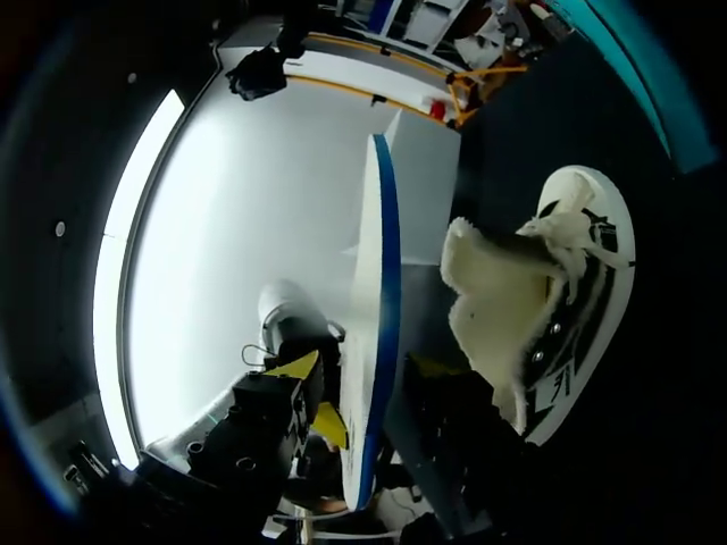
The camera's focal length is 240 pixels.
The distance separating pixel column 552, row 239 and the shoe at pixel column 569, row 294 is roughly 3.4 cm.
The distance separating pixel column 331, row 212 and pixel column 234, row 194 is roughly 72.9 cm.
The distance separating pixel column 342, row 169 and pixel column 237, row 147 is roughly 85.9 cm.
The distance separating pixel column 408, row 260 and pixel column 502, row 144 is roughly 27.7 cm.
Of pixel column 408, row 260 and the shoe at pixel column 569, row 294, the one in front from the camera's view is the shoe at pixel column 569, row 294.
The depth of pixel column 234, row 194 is 148.2 cm.
